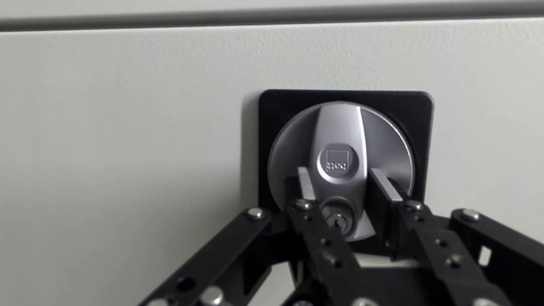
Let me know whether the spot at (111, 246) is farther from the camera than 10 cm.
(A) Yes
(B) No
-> A
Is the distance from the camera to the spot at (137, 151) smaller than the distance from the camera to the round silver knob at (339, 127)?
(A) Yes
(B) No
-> B
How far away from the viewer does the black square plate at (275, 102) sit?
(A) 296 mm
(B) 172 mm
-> B
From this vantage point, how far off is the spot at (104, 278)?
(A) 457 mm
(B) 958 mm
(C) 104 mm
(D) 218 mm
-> D
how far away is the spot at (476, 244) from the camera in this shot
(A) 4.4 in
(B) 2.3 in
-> A
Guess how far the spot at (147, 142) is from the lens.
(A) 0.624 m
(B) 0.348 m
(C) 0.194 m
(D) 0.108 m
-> C
